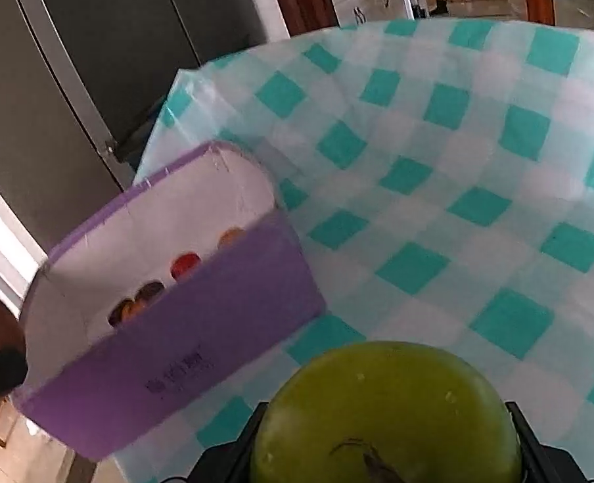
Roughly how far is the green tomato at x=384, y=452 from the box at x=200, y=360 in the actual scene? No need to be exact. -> ~11 inches
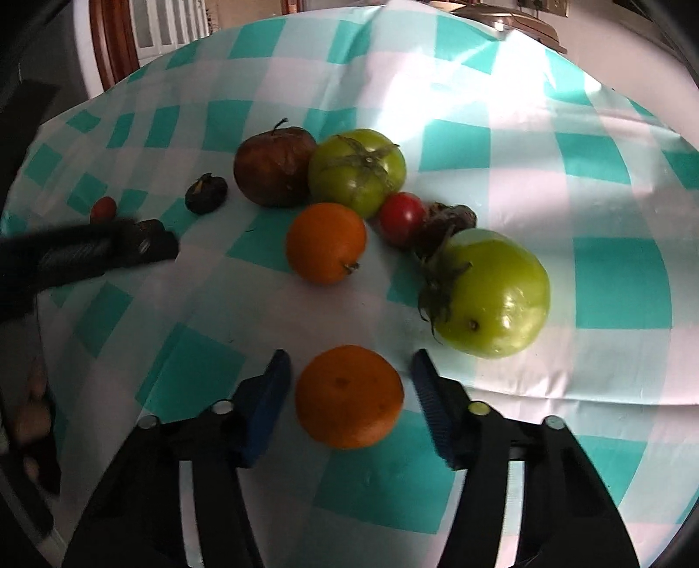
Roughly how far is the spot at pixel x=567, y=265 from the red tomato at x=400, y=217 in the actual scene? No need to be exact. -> ~4 inches
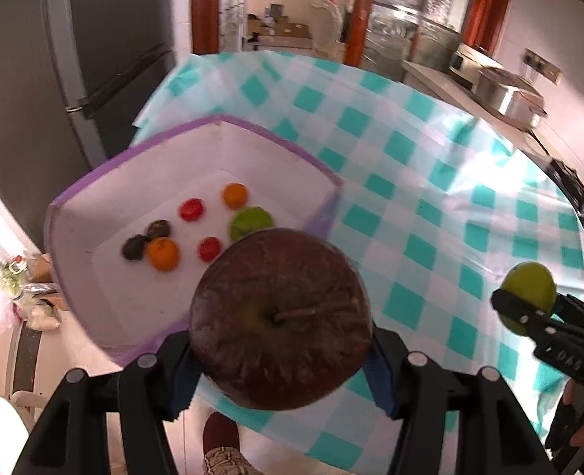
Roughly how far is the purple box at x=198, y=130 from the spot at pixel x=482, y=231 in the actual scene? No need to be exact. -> ~22 inches
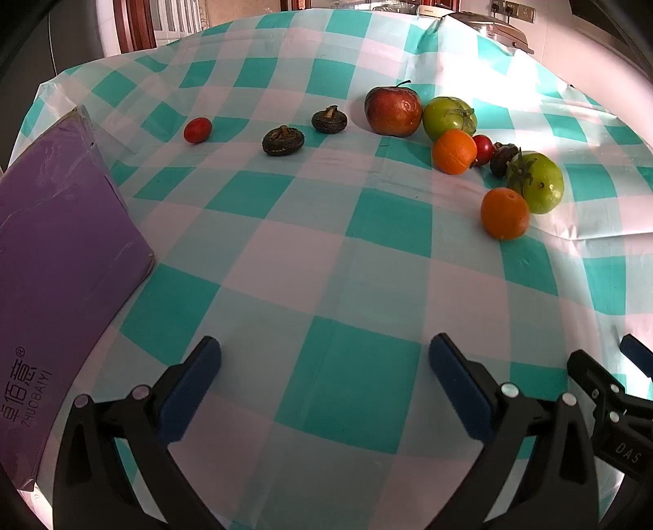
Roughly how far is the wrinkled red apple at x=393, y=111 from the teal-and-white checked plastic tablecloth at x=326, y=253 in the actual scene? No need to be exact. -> ~7 inches
